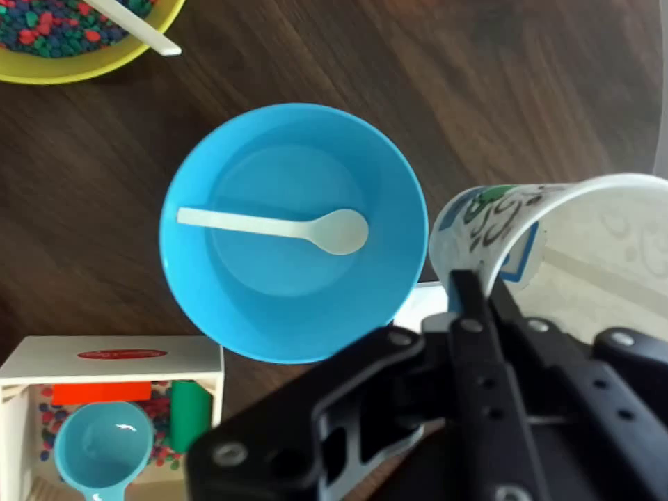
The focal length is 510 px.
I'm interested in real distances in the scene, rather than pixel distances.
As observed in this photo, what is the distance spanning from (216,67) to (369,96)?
0.112 meters

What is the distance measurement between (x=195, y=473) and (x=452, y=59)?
38.5 cm

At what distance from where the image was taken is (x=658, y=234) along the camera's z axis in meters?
0.174

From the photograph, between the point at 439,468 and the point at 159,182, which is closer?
the point at 439,468

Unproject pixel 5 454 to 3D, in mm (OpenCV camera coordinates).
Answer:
(-204, 127, 340)

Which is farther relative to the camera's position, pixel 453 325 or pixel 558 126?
pixel 558 126

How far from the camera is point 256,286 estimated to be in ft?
1.334

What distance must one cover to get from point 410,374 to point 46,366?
1.014 ft

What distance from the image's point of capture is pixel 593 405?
0.087 metres

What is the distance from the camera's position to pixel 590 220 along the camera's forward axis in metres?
0.206

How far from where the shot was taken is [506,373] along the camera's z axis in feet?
0.320

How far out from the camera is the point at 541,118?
0.430 meters

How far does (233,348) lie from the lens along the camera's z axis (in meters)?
0.342

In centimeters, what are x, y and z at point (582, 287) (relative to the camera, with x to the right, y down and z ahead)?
(11.0, 1.6, 21.7)

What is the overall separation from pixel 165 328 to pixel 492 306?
1.047 feet

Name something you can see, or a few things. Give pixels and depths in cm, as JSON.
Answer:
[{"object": "blue bowl", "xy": [293, 317], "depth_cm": 39.6}, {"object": "paper cup", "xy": [481, 219], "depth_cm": 18.7}]

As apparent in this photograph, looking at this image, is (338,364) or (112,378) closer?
(338,364)

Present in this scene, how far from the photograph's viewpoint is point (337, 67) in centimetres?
38.1
